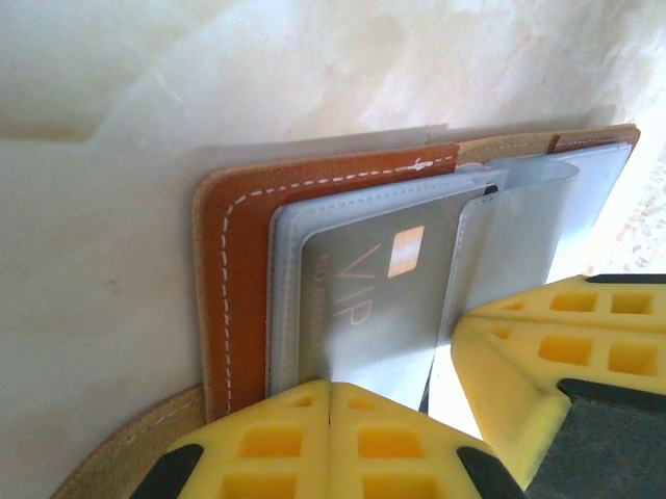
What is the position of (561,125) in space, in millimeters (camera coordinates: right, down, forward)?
(72, -39, 123)

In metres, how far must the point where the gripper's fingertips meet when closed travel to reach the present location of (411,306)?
0.03

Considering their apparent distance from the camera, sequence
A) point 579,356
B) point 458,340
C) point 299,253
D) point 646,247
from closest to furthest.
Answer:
point 299,253
point 579,356
point 458,340
point 646,247

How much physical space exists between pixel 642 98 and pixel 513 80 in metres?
0.10

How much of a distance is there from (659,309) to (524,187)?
41 mm

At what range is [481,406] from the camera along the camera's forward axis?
0.10 metres

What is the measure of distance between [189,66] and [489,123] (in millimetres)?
75

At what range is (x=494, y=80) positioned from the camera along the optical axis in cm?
9.2

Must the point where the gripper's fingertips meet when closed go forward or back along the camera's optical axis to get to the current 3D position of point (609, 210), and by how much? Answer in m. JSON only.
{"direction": "forward", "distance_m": 0.104}

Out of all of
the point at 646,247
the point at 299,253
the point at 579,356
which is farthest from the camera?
the point at 646,247

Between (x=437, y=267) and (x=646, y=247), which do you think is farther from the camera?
(x=646, y=247)

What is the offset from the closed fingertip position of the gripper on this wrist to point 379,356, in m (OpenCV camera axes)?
(0.012, -0.009, 0.006)

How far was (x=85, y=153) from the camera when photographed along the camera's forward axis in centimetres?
4.8

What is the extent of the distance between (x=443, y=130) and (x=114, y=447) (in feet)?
0.29

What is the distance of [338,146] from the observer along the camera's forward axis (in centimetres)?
7.2

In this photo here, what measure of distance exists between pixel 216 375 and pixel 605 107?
5.92 inches

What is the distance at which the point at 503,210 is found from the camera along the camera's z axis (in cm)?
10.2

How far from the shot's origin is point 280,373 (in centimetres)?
8.1

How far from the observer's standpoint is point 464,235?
0.319ft

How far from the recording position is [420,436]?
0.222 feet

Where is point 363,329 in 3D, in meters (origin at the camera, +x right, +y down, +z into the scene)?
(0.008, 0.017, 0.090)

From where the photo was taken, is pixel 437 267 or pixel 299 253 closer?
pixel 299 253

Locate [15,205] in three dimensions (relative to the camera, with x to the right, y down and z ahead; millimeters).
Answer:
(-35, -5, 46)

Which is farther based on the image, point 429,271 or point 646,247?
point 646,247

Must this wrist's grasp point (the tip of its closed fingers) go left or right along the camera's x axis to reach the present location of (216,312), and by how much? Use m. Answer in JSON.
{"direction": "left", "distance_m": 0.019}

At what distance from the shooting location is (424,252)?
0.09 metres

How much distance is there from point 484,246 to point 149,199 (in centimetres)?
8.2
